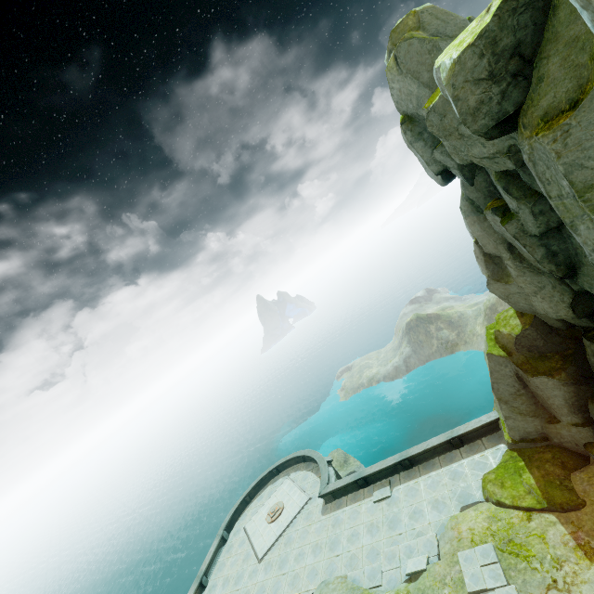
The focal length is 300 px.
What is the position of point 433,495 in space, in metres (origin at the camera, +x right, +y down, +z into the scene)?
(8.15, 11.80, 17.69)

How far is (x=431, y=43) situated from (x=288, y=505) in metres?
31.5

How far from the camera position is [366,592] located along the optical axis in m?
15.2

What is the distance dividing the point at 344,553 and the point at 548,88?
23415mm

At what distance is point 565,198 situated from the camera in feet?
15.9

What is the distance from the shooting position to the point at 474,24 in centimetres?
608

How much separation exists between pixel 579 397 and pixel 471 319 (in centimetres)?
3956

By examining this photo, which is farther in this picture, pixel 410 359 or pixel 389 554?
pixel 410 359

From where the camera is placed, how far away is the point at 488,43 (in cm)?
496

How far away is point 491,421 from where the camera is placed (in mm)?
18453

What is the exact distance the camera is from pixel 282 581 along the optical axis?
63.9ft

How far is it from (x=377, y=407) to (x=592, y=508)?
146 ft

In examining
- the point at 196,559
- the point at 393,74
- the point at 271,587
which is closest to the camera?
the point at 393,74

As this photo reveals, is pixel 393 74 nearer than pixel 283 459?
Yes

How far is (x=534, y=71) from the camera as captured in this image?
191 inches

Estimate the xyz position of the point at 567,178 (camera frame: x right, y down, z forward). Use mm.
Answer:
(4167, -1823, 4574)

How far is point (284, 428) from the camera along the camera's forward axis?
3086 inches

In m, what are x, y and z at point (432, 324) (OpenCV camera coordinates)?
(24.67, 5.00, 54.25)

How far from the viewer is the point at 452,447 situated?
64.3 feet

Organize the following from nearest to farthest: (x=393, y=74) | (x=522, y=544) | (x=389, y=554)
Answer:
(x=393, y=74) < (x=522, y=544) < (x=389, y=554)

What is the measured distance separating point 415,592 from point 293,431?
56.8 m

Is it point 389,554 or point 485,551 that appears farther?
point 389,554

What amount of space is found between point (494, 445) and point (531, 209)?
49.8 ft
